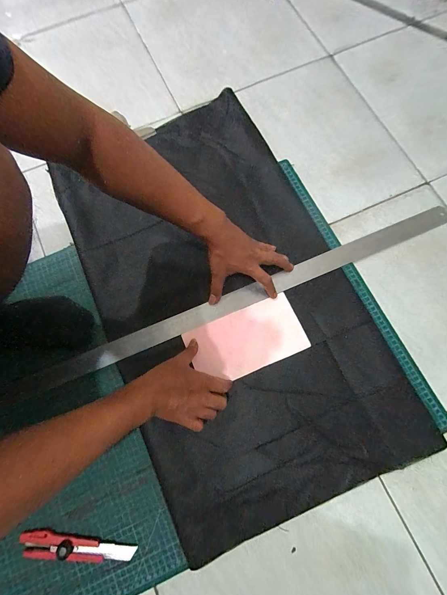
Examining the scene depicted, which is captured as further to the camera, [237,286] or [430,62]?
[430,62]

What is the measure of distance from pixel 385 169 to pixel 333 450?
572 mm

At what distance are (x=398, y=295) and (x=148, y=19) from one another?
921 millimetres

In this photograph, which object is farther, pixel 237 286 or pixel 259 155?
pixel 259 155

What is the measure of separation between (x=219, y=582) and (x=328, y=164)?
79.3cm

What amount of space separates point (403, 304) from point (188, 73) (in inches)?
28.38

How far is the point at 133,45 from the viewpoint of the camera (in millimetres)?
632

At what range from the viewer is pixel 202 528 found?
13.82 inches

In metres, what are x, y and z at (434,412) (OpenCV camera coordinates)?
(0.356, 0.201, 0.435)

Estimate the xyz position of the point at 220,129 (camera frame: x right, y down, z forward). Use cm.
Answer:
(-1.3, -36.7, 56.9)

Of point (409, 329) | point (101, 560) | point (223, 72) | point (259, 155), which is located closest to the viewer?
point (101, 560)

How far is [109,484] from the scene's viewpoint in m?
0.365

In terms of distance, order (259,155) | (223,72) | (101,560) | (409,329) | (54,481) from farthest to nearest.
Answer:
1. (223,72)
2. (259,155)
3. (409,329)
4. (101,560)
5. (54,481)

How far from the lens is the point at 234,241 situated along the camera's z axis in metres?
0.408

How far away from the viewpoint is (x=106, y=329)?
0.435 m

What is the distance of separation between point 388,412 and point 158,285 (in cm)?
46.8

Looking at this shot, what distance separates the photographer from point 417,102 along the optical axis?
63.4 centimetres

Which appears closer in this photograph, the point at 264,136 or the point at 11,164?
the point at 11,164

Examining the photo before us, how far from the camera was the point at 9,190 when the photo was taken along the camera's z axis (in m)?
0.195

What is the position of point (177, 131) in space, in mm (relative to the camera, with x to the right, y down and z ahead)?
(-111, -371, 570)

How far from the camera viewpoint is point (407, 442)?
40.7cm

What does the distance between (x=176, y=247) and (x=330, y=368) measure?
0.366 m

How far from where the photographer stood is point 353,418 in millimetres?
417
